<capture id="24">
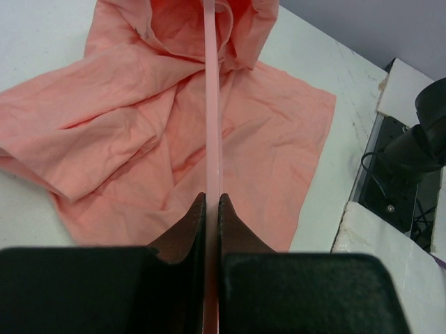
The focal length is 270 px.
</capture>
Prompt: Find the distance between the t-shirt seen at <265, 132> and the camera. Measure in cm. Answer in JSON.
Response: {"answer_cm": 36.6}

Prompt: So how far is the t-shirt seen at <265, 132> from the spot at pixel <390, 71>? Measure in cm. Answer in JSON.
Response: {"answer_cm": 35.2}

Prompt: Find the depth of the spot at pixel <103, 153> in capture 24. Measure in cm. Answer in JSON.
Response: {"answer_cm": 24.3}

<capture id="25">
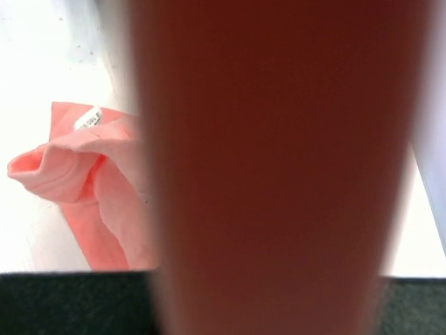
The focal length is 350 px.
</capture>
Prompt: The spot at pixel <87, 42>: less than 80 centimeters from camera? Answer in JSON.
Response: {"answer": true}

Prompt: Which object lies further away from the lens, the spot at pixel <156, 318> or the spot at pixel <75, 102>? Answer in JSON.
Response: {"answer": "spot at pixel <75, 102>"}

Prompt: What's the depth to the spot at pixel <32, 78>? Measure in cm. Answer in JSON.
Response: {"answer_cm": 38.1}

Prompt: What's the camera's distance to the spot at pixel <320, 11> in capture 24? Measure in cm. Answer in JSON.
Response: {"answer_cm": 56.9}

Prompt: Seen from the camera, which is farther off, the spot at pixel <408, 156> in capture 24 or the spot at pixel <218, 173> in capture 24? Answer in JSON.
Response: {"answer": "spot at pixel <408, 156> in capture 24"}

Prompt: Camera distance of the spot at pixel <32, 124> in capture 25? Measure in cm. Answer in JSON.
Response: {"answer_cm": 37.4}

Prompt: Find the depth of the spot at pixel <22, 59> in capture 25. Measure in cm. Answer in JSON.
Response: {"answer_cm": 38.0}

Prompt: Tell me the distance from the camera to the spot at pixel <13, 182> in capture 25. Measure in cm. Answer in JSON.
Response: {"answer_cm": 36.1}

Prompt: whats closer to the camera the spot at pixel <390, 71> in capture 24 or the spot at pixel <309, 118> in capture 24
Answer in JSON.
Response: {"answer": "spot at pixel <309, 118> in capture 24"}

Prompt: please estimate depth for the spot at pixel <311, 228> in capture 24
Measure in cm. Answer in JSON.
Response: {"answer_cm": 31.5}

